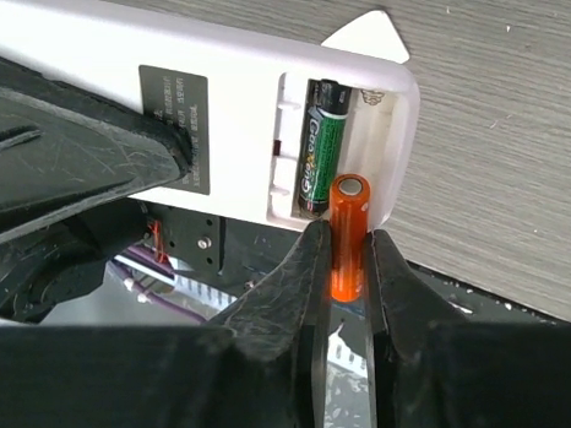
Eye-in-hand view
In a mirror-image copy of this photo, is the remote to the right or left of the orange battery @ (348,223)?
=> Right.
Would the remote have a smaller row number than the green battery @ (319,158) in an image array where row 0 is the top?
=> Yes.
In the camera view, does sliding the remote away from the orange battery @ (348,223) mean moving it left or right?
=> Left.
